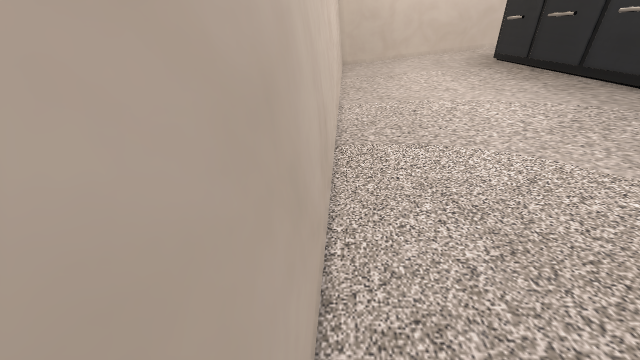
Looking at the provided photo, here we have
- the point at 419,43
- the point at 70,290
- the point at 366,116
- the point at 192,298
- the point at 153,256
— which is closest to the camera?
the point at 70,290

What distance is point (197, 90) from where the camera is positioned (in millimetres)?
147

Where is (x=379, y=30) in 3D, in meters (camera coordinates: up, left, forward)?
(2.438, -0.970, 3.786)

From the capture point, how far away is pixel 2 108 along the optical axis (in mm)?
64

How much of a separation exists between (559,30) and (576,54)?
294mm

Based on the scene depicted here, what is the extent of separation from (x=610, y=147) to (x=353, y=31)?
147.98 inches

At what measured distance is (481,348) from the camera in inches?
16.98

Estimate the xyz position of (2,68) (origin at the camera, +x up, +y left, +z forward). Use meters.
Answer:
(0.031, 0.088, 0.065)

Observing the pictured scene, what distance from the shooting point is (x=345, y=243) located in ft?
2.242

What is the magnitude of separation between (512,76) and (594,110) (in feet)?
3.248

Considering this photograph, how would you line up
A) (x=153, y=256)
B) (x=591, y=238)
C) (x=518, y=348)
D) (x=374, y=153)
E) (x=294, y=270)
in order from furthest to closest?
(x=374, y=153)
(x=591, y=238)
(x=518, y=348)
(x=294, y=270)
(x=153, y=256)

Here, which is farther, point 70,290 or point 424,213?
point 424,213

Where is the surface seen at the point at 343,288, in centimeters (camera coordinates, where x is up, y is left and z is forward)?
(-26.4, -5.7, 56.5)

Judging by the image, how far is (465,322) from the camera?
0.471 meters

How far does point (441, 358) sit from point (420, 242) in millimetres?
279

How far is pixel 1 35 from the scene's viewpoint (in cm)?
6.5

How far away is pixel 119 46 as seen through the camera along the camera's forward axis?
0.322 ft

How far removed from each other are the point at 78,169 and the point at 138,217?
30 mm

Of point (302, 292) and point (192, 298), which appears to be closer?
point (192, 298)

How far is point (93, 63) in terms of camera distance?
0.088 meters

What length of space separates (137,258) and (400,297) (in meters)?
0.555

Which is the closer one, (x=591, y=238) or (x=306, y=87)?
(x=306, y=87)

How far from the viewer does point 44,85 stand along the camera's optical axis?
73 mm
